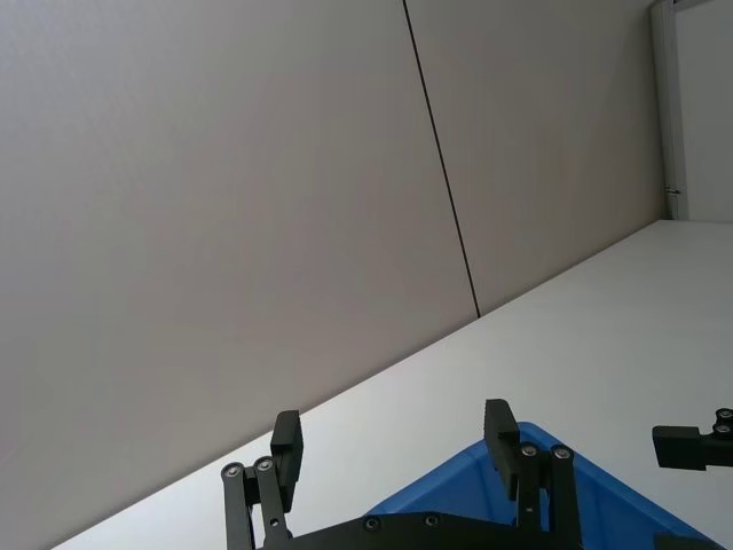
How far back from the lens is the spot at x=223, y=266? Report lengths in cm.
=> 46.4 cm.
Is the spot at x=83, y=46 less than 80 cm from the camera?
=> Yes.
Let me know the depth of the spot at x=460, y=177. Report lengths in cm.
=> 59.9 cm.
How far away does the spot at x=6, y=152 sit from the point where this was shot? Report lengths in cm.
=> 37.6 cm.
Between the spot at x=460, y=177 and the spot at x=223, y=266, how far is it? Report lengths in cm.
=> 32.5 cm.
The spot at x=110, y=203 is less than 70 cm from camera, true?
=> Yes.
Looking at this photo, what's the depth of the spot at x=154, y=405? Report lengths in cm.
=> 44.8 cm.
